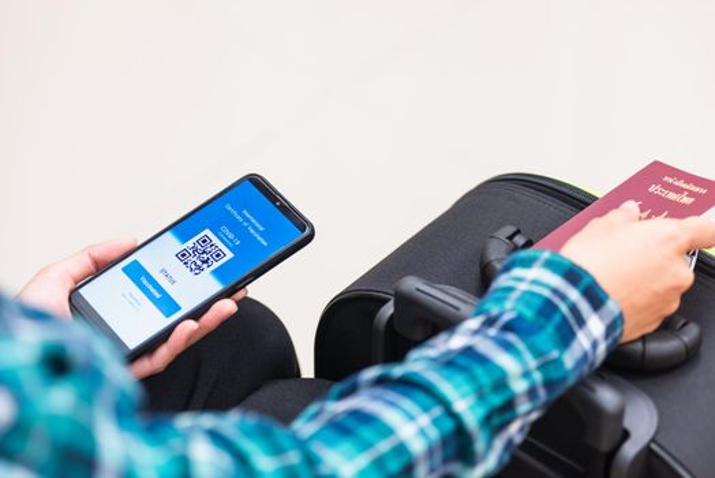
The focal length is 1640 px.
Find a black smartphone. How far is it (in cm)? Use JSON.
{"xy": [193, 264], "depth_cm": 99.4}
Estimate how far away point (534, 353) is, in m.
0.75
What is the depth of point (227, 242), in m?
1.00
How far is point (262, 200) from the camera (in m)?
1.01
